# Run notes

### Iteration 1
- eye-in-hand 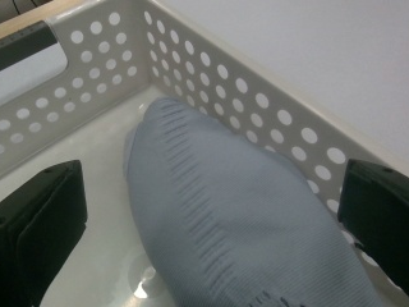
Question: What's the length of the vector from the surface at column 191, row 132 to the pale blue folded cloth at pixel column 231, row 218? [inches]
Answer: Approximately 2.3 inches.


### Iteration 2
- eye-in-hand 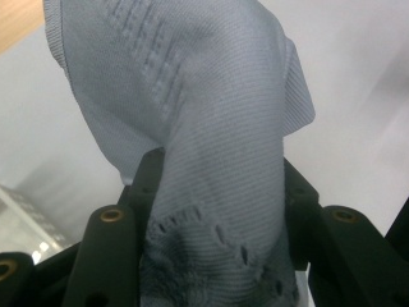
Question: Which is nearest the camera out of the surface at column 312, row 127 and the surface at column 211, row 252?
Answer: The surface at column 211, row 252.


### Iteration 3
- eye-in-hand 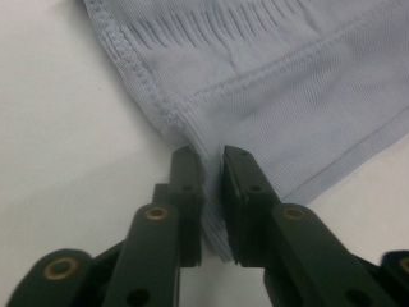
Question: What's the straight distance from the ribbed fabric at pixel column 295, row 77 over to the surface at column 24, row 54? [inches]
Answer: Approximately 5.1 inches.

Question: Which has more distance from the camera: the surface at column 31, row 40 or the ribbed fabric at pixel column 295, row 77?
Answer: The ribbed fabric at pixel column 295, row 77.

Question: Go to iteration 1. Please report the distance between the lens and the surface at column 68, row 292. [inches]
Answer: Approximately 6.4 inches.

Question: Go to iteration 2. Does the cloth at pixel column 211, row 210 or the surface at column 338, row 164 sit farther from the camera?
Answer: The surface at column 338, row 164.

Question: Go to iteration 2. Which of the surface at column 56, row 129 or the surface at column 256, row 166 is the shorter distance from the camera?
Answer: The surface at column 256, row 166.

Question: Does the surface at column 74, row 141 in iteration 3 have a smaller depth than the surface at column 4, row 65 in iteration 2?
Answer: Yes.

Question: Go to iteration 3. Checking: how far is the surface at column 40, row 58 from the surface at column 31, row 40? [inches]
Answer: Approximately 0.4 inches.

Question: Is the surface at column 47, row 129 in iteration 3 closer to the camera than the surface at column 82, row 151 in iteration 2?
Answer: Yes.

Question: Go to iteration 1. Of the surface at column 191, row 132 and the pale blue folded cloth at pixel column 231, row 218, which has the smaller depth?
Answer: The pale blue folded cloth at pixel column 231, row 218.

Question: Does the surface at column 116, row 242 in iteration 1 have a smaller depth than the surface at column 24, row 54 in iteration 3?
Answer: No.

